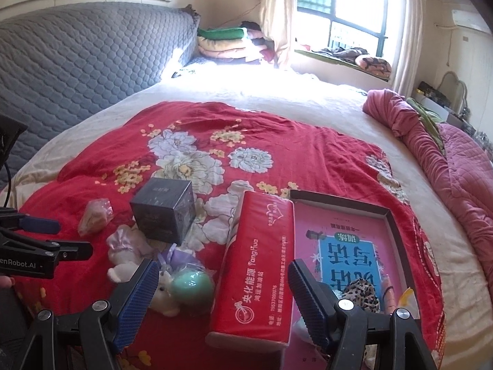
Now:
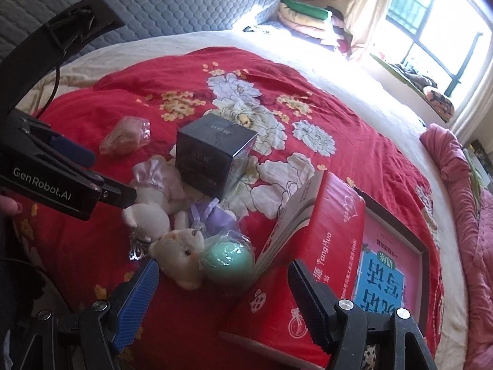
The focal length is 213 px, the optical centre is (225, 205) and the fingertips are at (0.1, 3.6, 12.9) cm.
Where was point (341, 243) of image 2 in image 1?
[270, 243]
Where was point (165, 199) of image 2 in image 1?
[137, 256]
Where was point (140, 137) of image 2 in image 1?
[105, 214]
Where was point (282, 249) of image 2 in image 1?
[224, 265]
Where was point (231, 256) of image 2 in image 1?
[191, 281]
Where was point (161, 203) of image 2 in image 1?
[134, 260]
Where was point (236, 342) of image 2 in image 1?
[221, 346]
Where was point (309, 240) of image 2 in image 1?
[239, 250]
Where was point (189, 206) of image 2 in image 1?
[156, 256]
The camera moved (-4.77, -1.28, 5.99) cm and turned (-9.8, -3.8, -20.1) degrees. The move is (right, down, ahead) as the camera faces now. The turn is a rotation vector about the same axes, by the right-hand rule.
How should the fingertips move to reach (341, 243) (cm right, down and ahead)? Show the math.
Match in image 1: (270, 243)
Lens distortion: too large to triangulate
Estimated depth ~ 15.9 cm
Right of the camera ~ 9.9 cm
Down from the camera ~ 3.2 cm
Offset = (right, down, depth) - fingertips = (9.9, 3.2, 15.9) - (0.1, 3.6, 12.9) = (9.8, -0.4, 3.0) cm
Between the fingers? no
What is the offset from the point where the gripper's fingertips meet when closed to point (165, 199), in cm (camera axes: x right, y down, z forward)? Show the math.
Match in image 1: (137, 256)
Lens distortion: too large to triangulate
Estimated depth ~ 21.8 cm
Right of the camera = (x - centre x) * depth / focal length = (165 - 225) * 21.8 / 213 = -6.1 cm
Down from the camera = (y - centre y) * depth / focal length = (199 - 205) * 21.8 / 213 = -0.6 cm
Offset = (right, down, depth) - fingertips = (-6.1, -0.6, 21.8) - (0.1, 3.6, 12.9) = (-6.2, -4.2, 8.9) cm
Between the fingers? no
